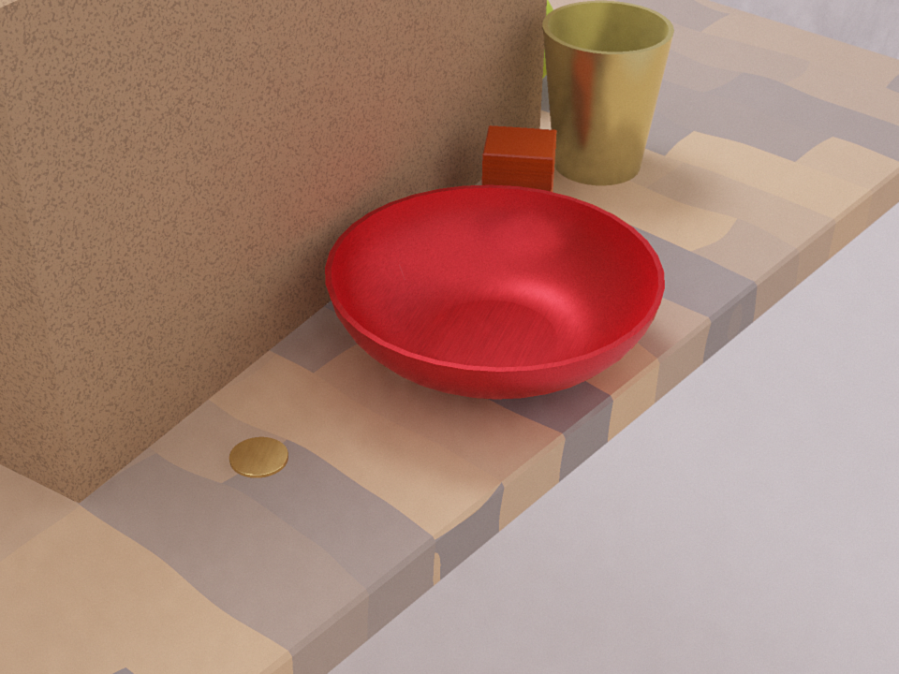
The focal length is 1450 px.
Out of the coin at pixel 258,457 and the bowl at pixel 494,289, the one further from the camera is the bowl.
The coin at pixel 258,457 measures 2.5 cm across.
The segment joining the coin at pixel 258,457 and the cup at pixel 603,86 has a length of 29.8 cm.
